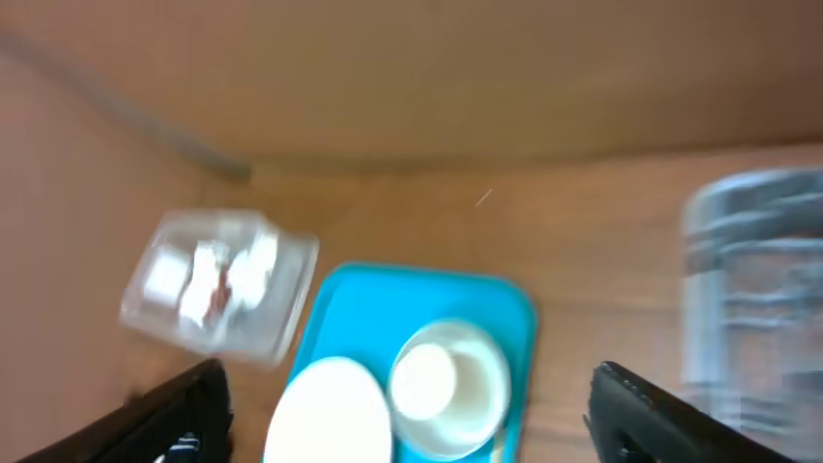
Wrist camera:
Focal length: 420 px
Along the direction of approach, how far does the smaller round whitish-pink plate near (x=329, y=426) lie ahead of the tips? About 10.7 inches along the axis.
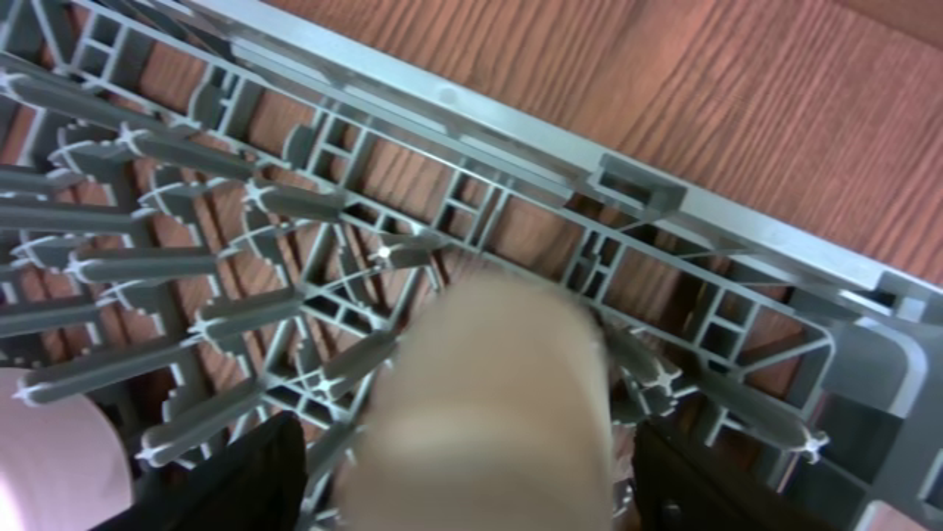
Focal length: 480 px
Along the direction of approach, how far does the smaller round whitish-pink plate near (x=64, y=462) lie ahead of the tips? About 3.1 inches along the axis.
